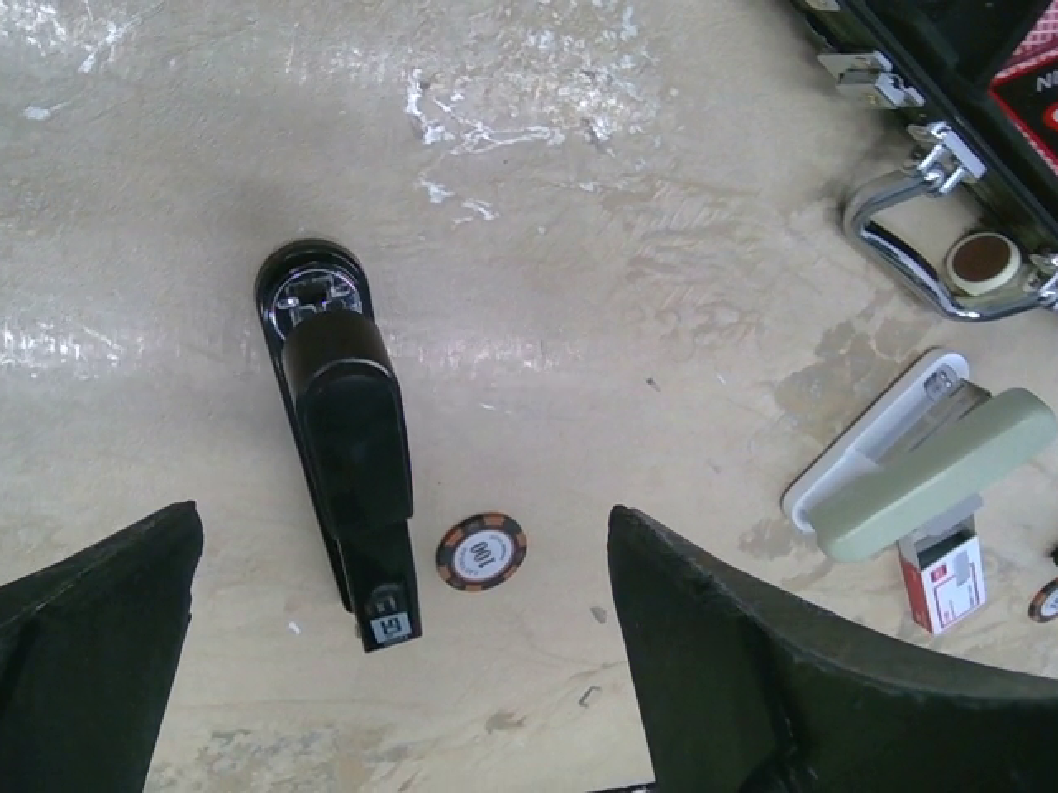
Prompt: is the small box @ (939, 557) over 3.2 inches wide
(yes/no)
Response: No

